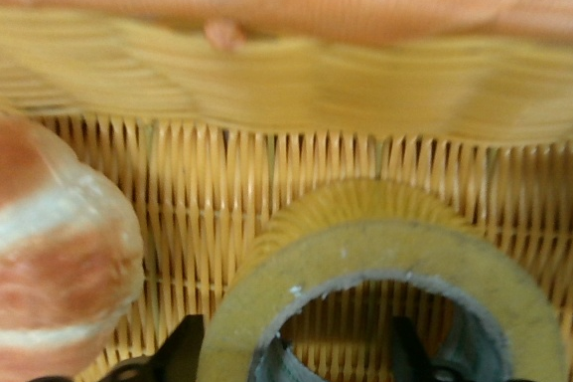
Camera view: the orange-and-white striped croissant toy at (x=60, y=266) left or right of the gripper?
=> left
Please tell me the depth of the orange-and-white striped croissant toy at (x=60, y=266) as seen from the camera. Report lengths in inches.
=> 4.3 inches
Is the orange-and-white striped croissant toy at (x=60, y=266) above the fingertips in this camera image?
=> yes
